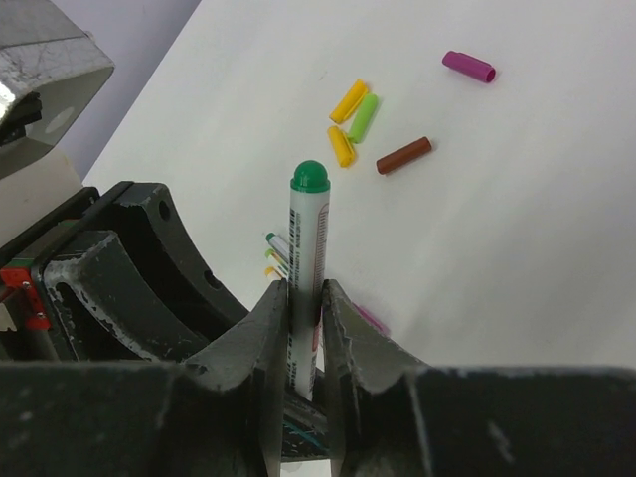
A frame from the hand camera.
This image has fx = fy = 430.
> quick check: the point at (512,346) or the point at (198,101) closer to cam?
The point at (512,346)
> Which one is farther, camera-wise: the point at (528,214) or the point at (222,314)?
The point at (528,214)
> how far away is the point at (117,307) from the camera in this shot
11.7 cm
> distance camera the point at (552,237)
25.0 cm
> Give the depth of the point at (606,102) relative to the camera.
25.8 cm
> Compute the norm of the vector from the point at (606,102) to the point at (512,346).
15.6 cm
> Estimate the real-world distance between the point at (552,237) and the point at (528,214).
2.0 cm
